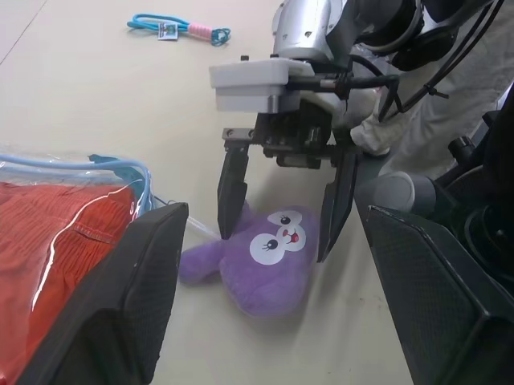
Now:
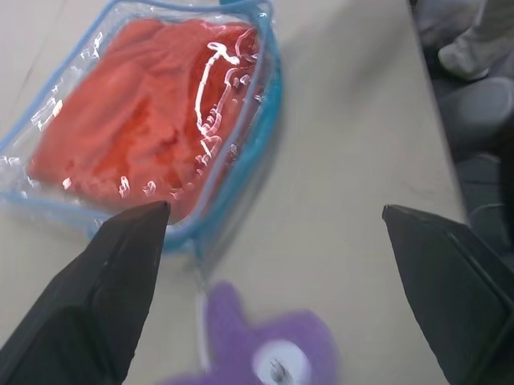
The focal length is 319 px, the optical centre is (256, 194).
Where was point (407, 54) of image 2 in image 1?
hidden
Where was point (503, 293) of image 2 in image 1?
on the gripper
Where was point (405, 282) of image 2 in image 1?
on the gripper
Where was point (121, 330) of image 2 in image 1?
on the gripper
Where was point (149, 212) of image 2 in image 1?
on the gripper
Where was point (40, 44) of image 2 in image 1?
out of view
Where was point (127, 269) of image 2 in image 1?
on the gripper
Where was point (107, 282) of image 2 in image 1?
on the gripper
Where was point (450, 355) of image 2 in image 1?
on the gripper
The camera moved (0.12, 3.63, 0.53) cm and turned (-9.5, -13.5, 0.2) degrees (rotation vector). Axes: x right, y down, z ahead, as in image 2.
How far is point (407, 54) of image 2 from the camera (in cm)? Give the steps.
In image 1: hidden, so can't triangulate
Depth: about 31.6 cm
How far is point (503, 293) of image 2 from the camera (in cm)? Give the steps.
In image 1: it moves with the camera, so can't triangulate
Depth: about 5.8 cm
